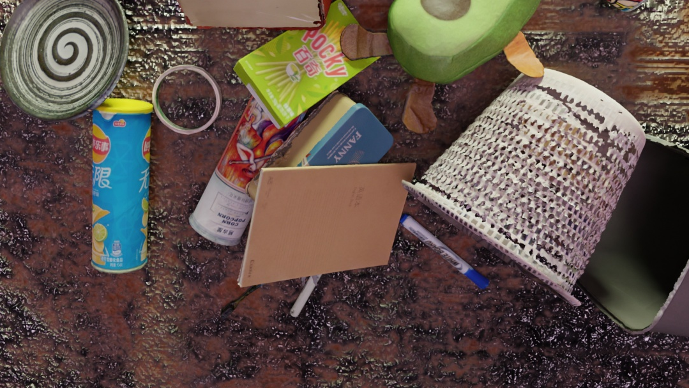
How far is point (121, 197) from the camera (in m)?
0.70
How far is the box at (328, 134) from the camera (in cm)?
69.0
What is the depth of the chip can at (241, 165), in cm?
71.8
